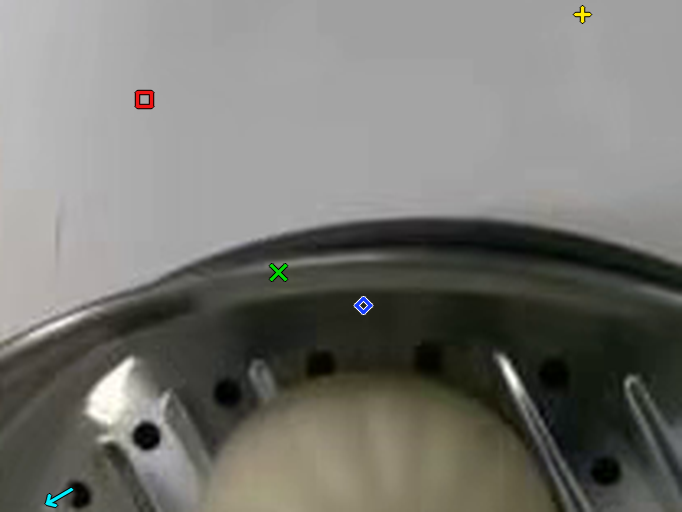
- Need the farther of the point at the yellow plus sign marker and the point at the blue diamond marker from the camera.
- The point at the yellow plus sign marker.
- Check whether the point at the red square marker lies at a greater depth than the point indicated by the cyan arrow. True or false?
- True.
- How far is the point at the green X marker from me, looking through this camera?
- 174 millimeters.
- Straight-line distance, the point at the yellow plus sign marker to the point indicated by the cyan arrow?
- 241 millimeters.
